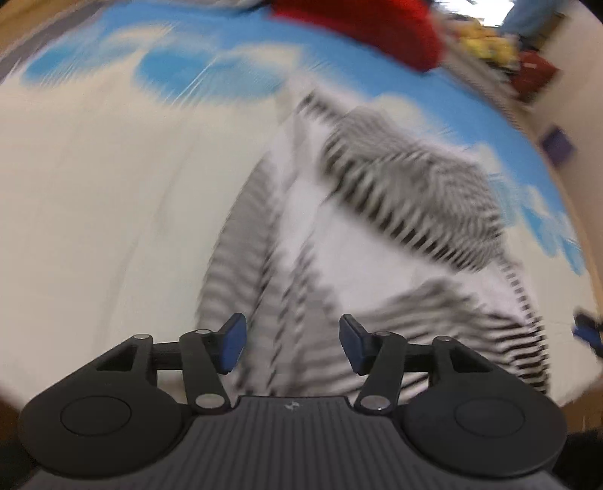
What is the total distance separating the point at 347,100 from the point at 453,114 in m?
0.421

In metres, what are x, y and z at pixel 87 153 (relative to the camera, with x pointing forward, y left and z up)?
(0.234, 0.232, 0.108)

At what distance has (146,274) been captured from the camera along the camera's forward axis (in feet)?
0.674

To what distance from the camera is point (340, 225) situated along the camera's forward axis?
286mm

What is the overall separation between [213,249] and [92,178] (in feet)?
0.515

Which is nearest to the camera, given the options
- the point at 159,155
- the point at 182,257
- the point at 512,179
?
the point at 182,257

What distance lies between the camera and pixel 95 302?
7.11 inches

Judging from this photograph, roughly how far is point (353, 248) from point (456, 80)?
1159 millimetres

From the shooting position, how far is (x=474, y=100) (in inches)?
33.59

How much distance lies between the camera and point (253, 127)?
0.324m

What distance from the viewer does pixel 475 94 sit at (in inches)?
36.75

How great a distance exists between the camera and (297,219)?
0.273 m

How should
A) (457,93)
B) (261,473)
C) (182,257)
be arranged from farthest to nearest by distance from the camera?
(457,93) > (182,257) > (261,473)

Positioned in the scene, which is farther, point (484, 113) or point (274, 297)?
point (484, 113)

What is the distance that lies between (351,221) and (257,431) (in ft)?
0.858

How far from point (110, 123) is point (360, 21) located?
0.724 metres

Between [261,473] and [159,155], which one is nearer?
[261,473]

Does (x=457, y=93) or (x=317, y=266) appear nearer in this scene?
(x=317, y=266)

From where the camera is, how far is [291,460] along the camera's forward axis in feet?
0.138

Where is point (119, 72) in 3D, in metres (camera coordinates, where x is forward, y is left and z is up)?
(0.310, 0.280, 0.282)

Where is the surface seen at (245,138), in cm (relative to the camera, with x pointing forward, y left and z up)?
(31.0, 6.0, 13.2)

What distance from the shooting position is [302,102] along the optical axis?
1.267 ft

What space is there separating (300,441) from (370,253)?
0.250m
